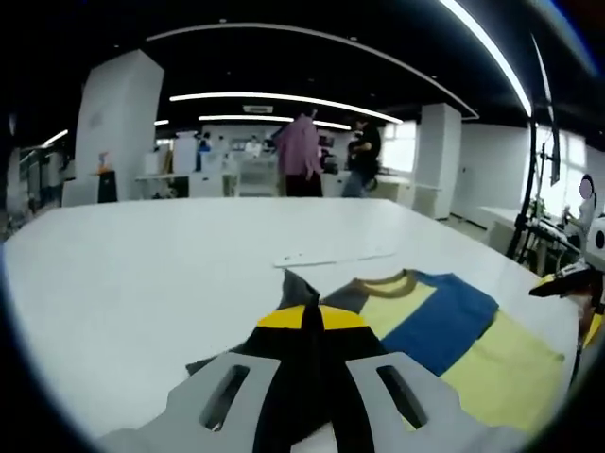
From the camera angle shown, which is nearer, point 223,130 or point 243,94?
point 243,94

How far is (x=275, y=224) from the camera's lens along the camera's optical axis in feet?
1.95

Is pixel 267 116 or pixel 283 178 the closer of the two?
pixel 283 178

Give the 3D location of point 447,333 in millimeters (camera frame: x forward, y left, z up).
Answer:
(204, -195, -159)

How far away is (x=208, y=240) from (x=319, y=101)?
5.05 m

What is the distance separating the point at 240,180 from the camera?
211.9 centimetres

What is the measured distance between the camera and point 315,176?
6.737 ft

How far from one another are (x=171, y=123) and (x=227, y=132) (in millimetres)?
1829

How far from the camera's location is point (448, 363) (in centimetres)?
15.6

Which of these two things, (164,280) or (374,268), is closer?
(164,280)

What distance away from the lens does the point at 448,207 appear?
3872 millimetres

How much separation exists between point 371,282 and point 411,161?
520.5 cm

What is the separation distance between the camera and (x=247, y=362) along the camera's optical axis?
0.06 metres

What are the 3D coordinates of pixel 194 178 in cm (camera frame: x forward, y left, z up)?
(187.7, 126.4, 46.9)

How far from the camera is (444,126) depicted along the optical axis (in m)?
3.25

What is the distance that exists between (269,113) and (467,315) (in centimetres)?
630.9

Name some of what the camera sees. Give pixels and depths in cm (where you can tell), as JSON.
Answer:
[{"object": "strip", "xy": [335, 257], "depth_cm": 43.2}, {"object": "grey cloth", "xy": [295, 286]}, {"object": "blue sleeve", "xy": [440, 321], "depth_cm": 23.0}]

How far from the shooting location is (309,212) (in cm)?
73.2
